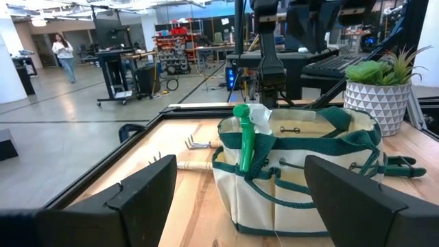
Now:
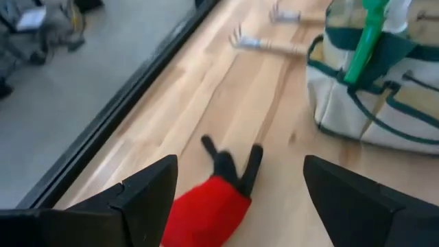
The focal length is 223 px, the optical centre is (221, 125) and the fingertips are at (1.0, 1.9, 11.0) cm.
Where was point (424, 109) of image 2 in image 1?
[302, 183]
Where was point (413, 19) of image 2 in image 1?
[279, 131]
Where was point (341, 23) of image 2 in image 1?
[229, 131]
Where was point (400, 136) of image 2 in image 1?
[297, 207]
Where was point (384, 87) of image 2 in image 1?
[271, 173]
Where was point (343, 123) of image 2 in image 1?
[255, 214]
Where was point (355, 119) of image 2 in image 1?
[262, 206]
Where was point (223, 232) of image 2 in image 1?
out of view
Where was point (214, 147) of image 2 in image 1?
out of view
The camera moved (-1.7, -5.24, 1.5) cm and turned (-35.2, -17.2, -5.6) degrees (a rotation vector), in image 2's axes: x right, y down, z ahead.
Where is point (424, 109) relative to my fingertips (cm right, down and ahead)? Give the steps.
In image 1: (302, 183)
Lens distortion: small
Corrected for the turn = (302, 183) rotated by (35.2, 17.2, 5.6) degrees = (395, 51)
Disparity in y = 51 - 109 = -58 px
Pixels from centre = 51 - 125 = -74 px
Depth = (focal length · move down - pixels from centre · move ahead) / disparity = (223 · (-5.24) - (-74) · 1.5) / (-58) = (-1168.52 - (-111)) / (-58) = -1057.52 / (-58) = 18.2 cm
Right of the camera ≈ 16.8 cm
Down from the camera ≈ -1.3 cm
From the fingertips = (right, down, depth) - fingertips = (16.8, -1.3, 18.2) - (1.0, 1.9, 11.0) = (15.8, -3.2, 7.2) cm
If I closed now, would that point be between the fingertips? no
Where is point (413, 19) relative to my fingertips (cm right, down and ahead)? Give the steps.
In image 1: (279, 131)
Lens distortion: small
Corrected for the turn = (279, 131) rotated by (35.2, 17.2, 5.6) degrees = (391, -24)
Disparity in y = -24 - 19 = -43 px
Pixels from centre = -24 - 125 = -149 px
Depth = (focal length · move down - pixels from centre · move ahead) / disparity = (223 · (-5.24) - (-149) · 1.5) / (-43) = (-1168.52 - (-223.5)) / (-43) = -945.02 / (-43) = 22.0 cm
Right of the camera ≈ 19.2 cm
Down from the camera ≈ -10.6 cm
From the fingertips = (right, down, depth) - fingertips = (19.2, -10.6, 22.0) - (1.0, 1.9, 11.0) = (18.2, -12.5, 11.0) cm
If I closed now, would that point be between the fingertips? no
